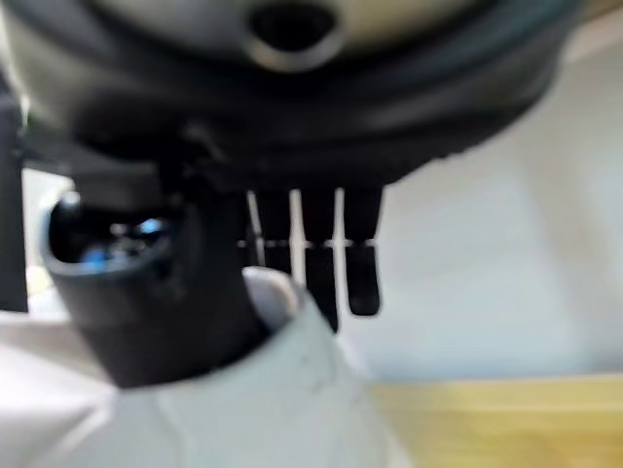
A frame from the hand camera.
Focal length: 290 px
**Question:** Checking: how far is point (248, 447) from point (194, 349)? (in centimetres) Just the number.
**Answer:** 2.3

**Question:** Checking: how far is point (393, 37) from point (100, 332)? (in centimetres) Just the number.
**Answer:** 7.5

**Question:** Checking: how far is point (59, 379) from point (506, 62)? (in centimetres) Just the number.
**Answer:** 12.8

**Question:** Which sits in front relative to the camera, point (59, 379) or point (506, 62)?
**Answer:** point (506, 62)

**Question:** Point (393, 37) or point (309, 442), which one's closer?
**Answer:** point (393, 37)

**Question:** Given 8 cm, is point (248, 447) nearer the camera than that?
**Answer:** Yes.

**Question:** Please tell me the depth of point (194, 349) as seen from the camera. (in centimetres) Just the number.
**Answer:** 6.6

